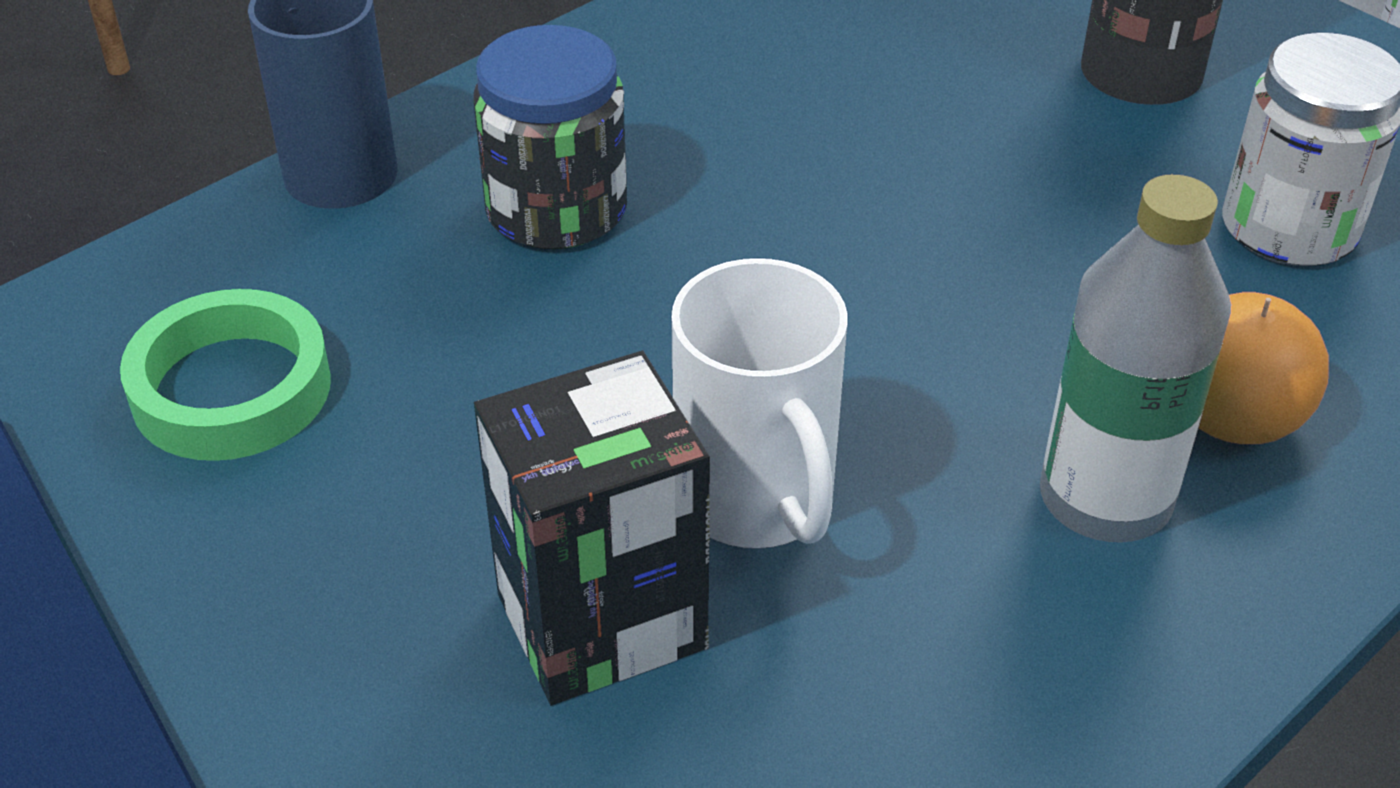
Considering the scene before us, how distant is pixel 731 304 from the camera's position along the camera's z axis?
79.8 cm

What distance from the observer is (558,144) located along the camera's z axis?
90.6cm

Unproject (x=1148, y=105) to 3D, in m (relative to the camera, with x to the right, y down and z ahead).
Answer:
(0.274, -0.176, 1.061)

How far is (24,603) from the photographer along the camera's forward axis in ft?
2.525

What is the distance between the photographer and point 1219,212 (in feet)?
3.238

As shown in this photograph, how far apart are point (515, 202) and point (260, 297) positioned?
0.472ft

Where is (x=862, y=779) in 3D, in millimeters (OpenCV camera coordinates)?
(67, 160, 720)

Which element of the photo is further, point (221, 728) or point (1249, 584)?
point (1249, 584)

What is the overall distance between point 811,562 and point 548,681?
5.59 inches

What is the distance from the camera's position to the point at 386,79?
7.256 feet

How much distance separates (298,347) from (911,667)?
0.356 meters

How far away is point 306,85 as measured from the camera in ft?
3.048

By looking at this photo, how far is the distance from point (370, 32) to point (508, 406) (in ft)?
1.065

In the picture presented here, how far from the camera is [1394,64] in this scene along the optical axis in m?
0.904

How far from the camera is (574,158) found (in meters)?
0.915

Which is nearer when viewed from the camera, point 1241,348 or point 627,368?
point 627,368

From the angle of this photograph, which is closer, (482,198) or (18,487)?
(18,487)
